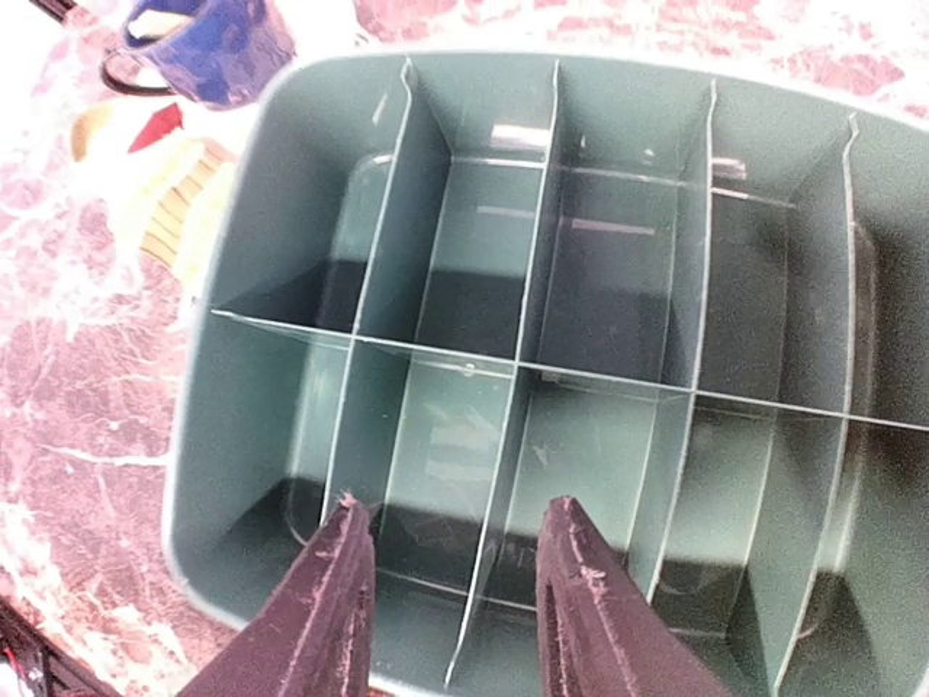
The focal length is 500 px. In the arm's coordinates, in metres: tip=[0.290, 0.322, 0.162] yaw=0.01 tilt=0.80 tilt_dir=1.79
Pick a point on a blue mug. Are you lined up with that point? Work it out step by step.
Blue mug: at (218, 61)
Where the gripper would land, going straight down: (524, 470)
Error right in the picture: about -0.159 m
Error up in the picture: about 0.222 m
Picture right, in the arm's axes = (cos(yaw), sin(yaw)) = (cos(0.01), sin(0.01)) = (1.000, 0.010)
Picture up, in the arm's axes = (-sin(yaw), cos(yaw)) = (-0.010, 1.000)
Move = error right * picture right + error up * picture up = -0.159 * (1.000, 0.010) + 0.222 * (-0.010, 1.000) = (-0.161, 0.220) m
Target = tip + move = (0.290, 0.322) + (-0.161, 0.220) = (0.129, 0.542) m
Distance to move = sqrt((-0.161)^2 + 0.220^2) = 0.273 m
Lined up (within 0.02 m)? 0.273 >= 0.02, so no
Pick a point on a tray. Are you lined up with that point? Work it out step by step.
Tray: at (498, 267)
Where the gripper would land, going straight down: (524, 470)
Error right in the picture: about -0.010 m
Error up in the picture: about 0.097 m
Picture right, in the arm's axes = (cos(yaw), sin(yaw)) = (cos(0.01), sin(0.01)) = (1.000, 0.010)
Picture up, in the arm's axes = (-sin(yaw), cos(yaw)) = (-0.010, 1.000)
Move = error right * picture right + error up * picture up = -0.010 * (1.000, 0.010) + 0.097 * (-0.010, 1.000) = (-0.011, 0.097) m
Target = tip + move = (0.290, 0.322) + (-0.011, 0.097) = (0.279, 0.419) m
Distance to move = sqrt((-0.011)^2 + 0.097^2) = 0.098 m
Lined up (within 0.02 m)? 0.098 >= 0.02, so no
